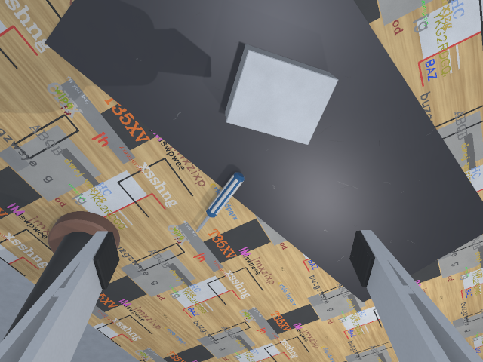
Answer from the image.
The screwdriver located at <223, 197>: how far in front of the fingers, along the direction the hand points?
about 25.4 centimeters
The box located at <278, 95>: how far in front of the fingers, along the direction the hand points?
about 23.2 centimeters
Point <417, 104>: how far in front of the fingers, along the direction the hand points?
about 27.8 centimeters
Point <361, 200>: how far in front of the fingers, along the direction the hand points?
about 28.1 centimeters
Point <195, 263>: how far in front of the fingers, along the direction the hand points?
about 27.4 centimeters
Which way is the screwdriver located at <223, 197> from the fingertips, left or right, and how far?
1.7 centimeters left
